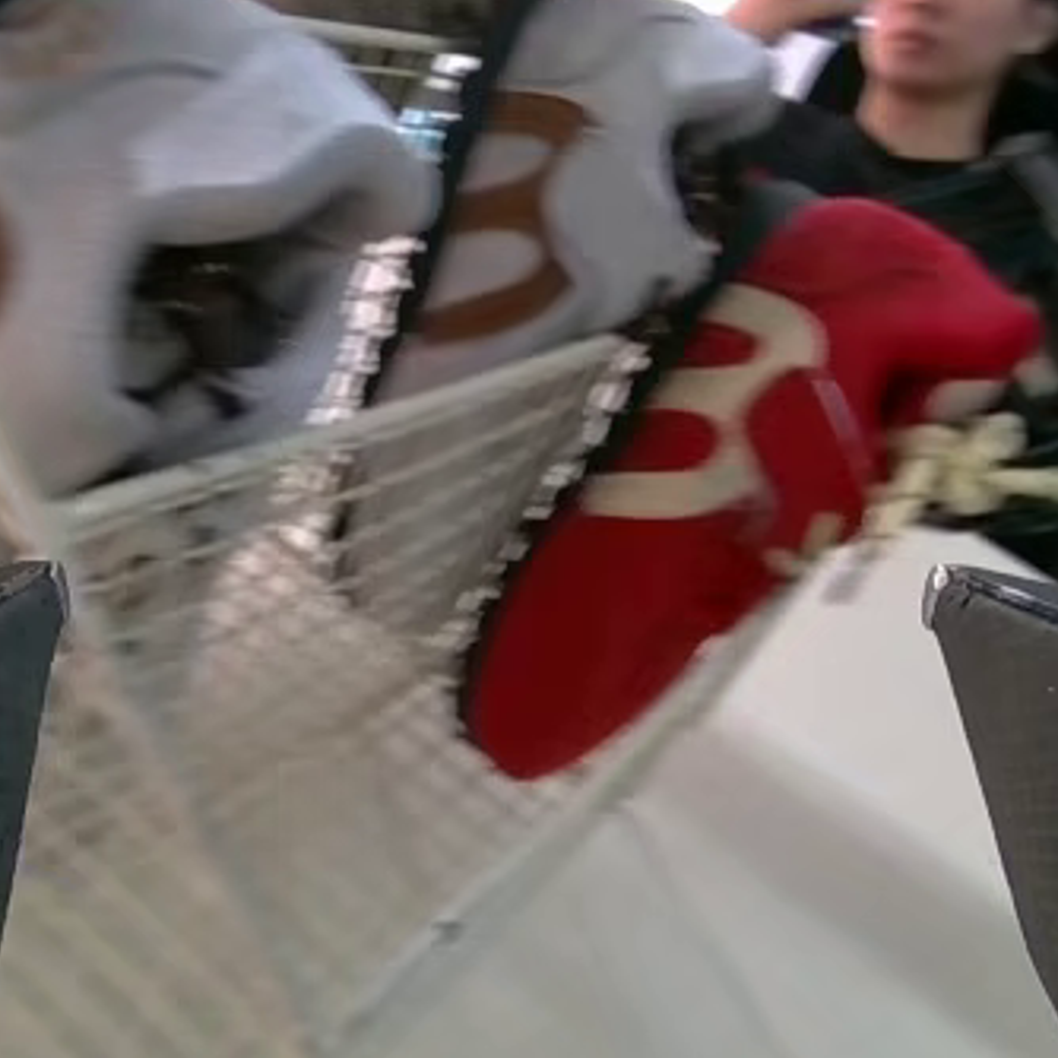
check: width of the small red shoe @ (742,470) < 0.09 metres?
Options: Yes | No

Yes

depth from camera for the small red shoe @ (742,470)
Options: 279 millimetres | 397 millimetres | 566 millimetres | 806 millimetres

279 millimetres

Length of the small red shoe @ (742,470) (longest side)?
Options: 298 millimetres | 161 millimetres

161 millimetres

